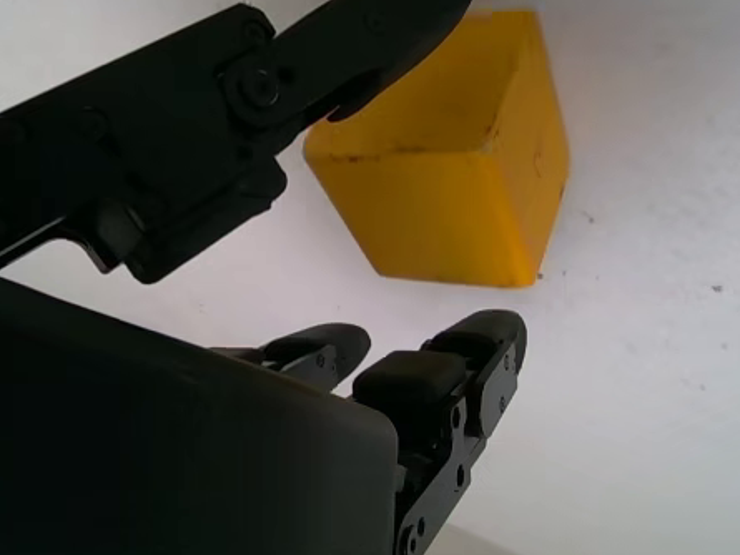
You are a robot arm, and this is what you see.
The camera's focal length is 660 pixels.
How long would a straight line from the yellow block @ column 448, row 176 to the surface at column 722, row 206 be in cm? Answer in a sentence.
From the yellow block @ column 448, row 176 to the surface at column 722, row 206 it is 8.8 cm.
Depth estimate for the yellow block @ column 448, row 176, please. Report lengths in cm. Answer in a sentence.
Along the camera's viewing axis, the yellow block @ column 448, row 176 is 14.2 cm out.
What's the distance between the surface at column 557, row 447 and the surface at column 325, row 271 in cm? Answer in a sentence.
The 3D distance between the surface at column 557, row 447 and the surface at column 325, row 271 comes to 16.2 cm.
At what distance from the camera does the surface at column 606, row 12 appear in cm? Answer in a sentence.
The z-distance from the camera to the surface at column 606, row 12 is 14.9 cm.
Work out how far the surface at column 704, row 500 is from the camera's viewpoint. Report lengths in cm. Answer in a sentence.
Looking through the camera, the surface at column 704, row 500 is about 33.9 cm away.
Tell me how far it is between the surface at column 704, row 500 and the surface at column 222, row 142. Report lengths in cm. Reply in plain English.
Straight-line distance, the surface at column 704, row 500 to the surface at column 222, row 142: 34.2 cm.
